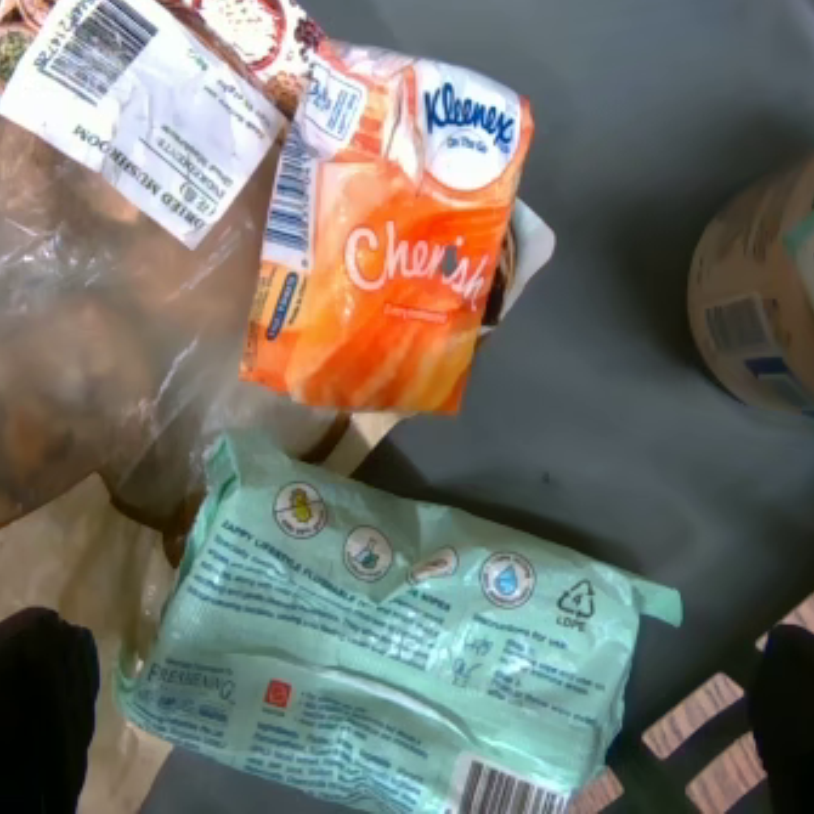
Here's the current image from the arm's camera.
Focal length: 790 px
(1) how do i move the hand so it points straight at the green wipes pack at pixel (389,666), left/right and up/down
Round it.
Solution: You'd go 1 centimetre to the left and 6 centimetres down.
(2) In the gripper's own frame, where vertically is the orange Kleenex pack at pixel (409,137) compared with the gripper's line of pointing? Round it.
Solution: Roughly 5 centimetres up.
(3) How much more forward travel do the fingers need to be level with the green wipes pack at pixel (389,666)? Round it.
Solution: 6 centimetres along the approach axis.
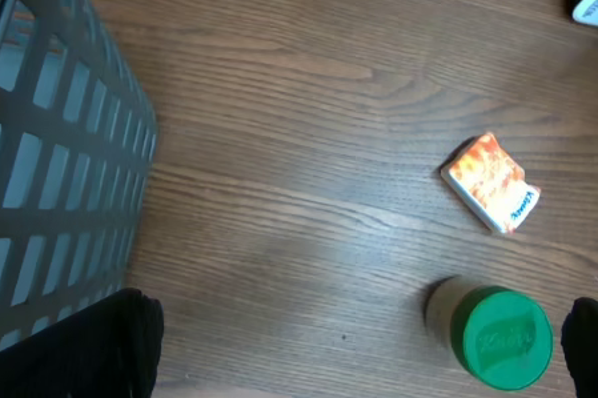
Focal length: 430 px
(4) how do i move the hand so it points straight at the grey basket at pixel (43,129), left/right and up/down
Round it.
Solution: You'd go 12 centimetres to the left and 1 centimetre up.
(5) How much more forward travel do the fingers need to be level with the grey basket? Round it.
Solution: 8 centimetres along the approach axis.
